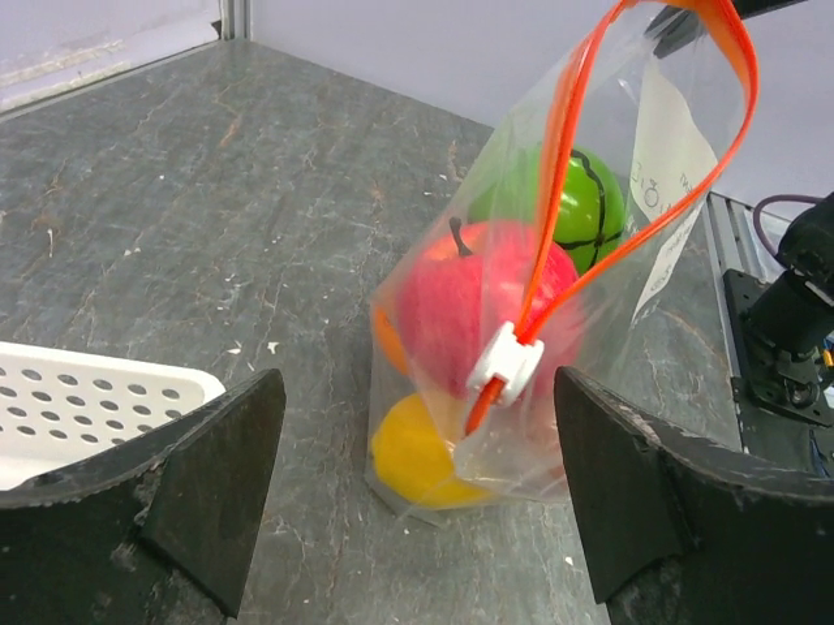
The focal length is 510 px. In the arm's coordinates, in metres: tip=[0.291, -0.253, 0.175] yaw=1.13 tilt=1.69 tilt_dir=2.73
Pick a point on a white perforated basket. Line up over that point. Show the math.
White perforated basket: at (71, 404)
Going straight down, the gripper lands at: (363, 579)
Offset right in the picture ≈ -0.147 m
Offset up in the picture ≈ 0.048 m
Picture right, in the arm's axes = (cos(yaw), sin(yaw)) = (cos(1.13), sin(1.13)) = (0.427, 0.904)
Picture up, in the arm's axes = (-sin(yaw), cos(yaw)) = (-0.904, 0.427)
Move = offset right · picture right + offset up · picture up = -0.147 · (0.427, 0.904) + 0.048 · (-0.904, 0.427) = (-0.106, -0.112) m
Target = tip + move = (0.291, -0.253) + (-0.106, -0.112) = (0.185, -0.365) m
Distance to move = √((-0.106)² + (-0.112)²) = 0.154 m
Lined up before moving (within 0.02 m)? 0.154 ≥ 0.02, so no
